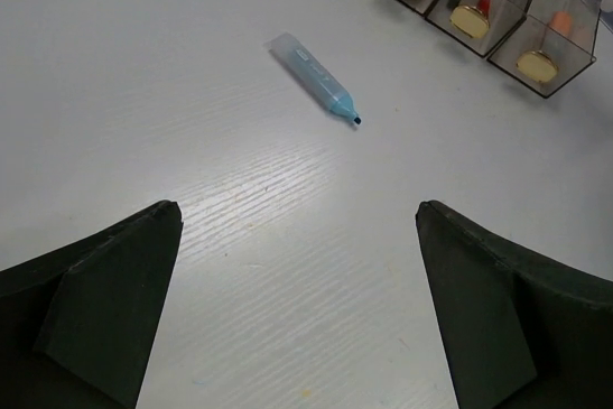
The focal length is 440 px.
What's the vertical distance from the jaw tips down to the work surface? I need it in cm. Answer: 15.5 cm
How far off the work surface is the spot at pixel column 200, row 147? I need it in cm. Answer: 0.0 cm
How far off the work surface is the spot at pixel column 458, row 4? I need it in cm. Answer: 3.6 cm
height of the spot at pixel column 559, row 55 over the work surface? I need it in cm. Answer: 5.2 cm
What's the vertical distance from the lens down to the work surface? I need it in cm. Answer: 29.0 cm
